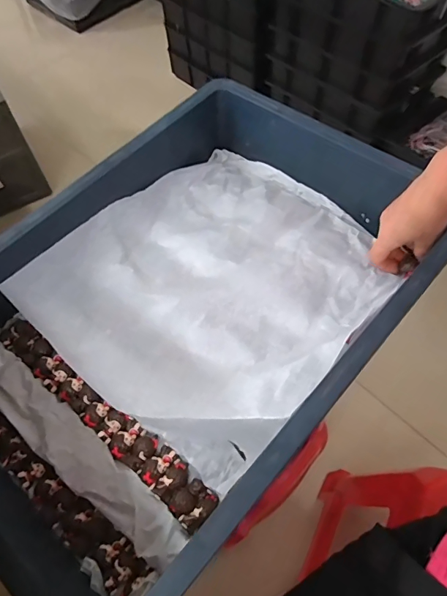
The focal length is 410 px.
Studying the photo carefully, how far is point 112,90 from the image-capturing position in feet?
6.253

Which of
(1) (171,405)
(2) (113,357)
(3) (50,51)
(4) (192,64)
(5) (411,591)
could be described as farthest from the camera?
(3) (50,51)

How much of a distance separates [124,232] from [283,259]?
21.8cm

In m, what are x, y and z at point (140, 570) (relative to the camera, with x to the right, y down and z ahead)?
(-0.079, 0.261, 0.372)

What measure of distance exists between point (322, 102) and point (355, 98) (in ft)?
0.415

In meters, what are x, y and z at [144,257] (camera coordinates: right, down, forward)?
(-0.107, -0.051, 0.561)

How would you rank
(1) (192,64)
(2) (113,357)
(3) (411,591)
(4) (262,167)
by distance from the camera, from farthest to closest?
1. (1) (192,64)
2. (4) (262,167)
3. (2) (113,357)
4. (3) (411,591)

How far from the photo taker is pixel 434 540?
1.133ft

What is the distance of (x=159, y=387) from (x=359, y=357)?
212 millimetres

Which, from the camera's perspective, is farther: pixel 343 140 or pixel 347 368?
pixel 343 140

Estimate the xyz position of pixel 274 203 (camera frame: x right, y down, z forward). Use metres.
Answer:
(0.071, -0.130, 0.603)

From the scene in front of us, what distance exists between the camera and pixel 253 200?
60.9 centimetres

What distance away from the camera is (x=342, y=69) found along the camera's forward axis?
1.199 meters

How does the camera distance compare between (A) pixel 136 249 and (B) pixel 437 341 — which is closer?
(A) pixel 136 249

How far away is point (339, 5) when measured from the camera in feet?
3.668

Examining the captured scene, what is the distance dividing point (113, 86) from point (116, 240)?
1.627 meters

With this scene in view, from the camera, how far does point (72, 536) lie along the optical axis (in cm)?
39.1

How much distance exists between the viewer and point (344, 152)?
0.546 meters

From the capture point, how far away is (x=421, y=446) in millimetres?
947

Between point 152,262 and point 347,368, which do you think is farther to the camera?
point 152,262

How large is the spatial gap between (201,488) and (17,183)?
1.203 meters

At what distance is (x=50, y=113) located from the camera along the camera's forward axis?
169.4 centimetres

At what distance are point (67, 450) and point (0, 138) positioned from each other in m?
1.109
